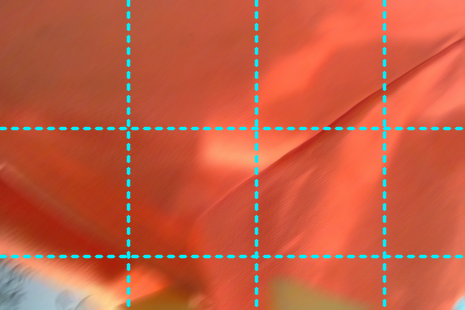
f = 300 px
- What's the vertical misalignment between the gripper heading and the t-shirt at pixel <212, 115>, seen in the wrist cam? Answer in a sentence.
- Shift 1.8 inches up to line up.
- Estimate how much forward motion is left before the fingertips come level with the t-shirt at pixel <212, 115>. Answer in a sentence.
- The t-shirt at pixel <212, 115> is 1.7 inches ahead.
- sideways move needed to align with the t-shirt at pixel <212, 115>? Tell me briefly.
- Close to 0.3 inches to the left.
